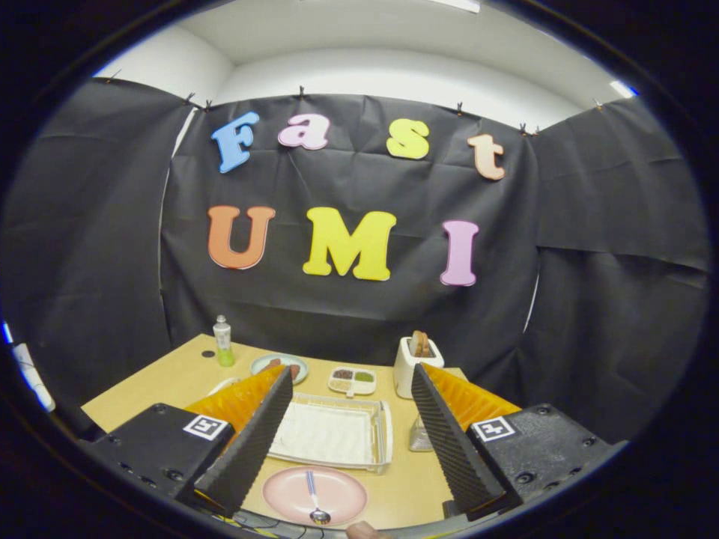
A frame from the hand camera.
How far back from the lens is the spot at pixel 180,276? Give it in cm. Approximately 87.4 centimeters
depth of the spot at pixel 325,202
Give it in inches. Approximately 36.5 inches
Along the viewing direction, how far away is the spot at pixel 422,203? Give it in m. Approximately 0.944 meters
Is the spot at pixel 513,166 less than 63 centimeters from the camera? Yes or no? No
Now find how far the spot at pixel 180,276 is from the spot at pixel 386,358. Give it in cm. Approximately 101.3 centimeters
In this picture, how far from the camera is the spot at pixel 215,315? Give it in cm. Approximately 90.5 centimeters
